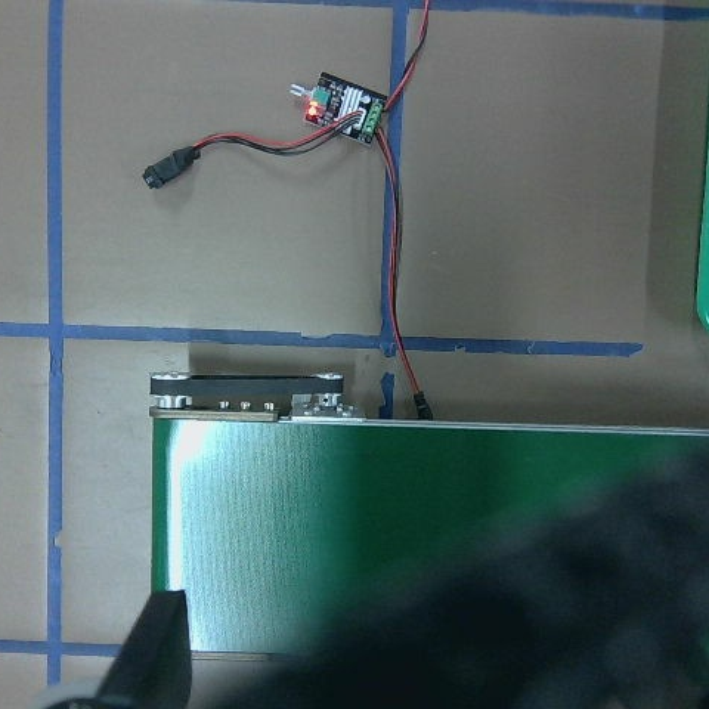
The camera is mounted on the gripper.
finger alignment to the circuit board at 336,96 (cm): left: 2 and up: 20
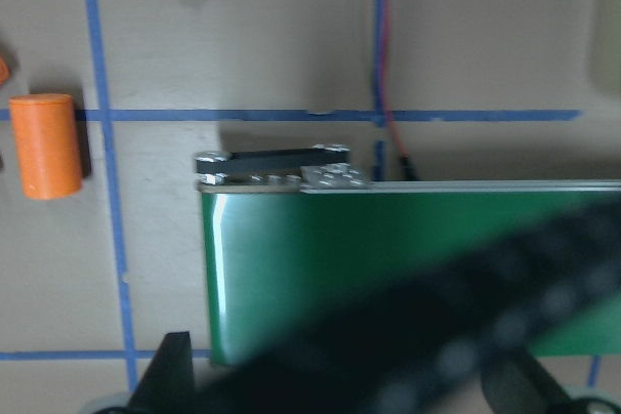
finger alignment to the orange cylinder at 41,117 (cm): left: 22 and up: 7
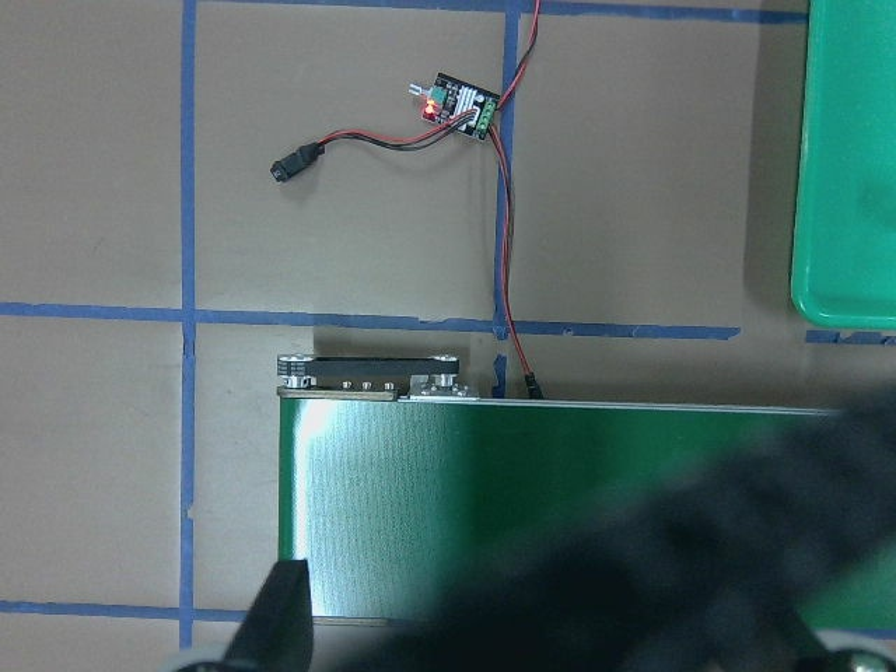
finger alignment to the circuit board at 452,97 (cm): left: 1 and up: 20
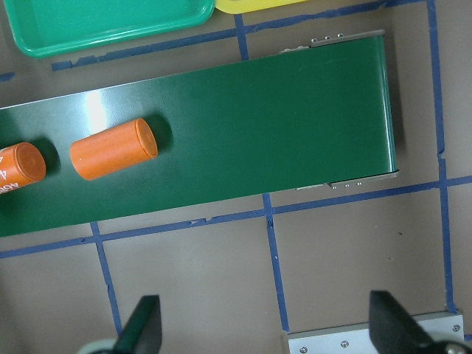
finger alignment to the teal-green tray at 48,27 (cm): left: 25 and up: 22
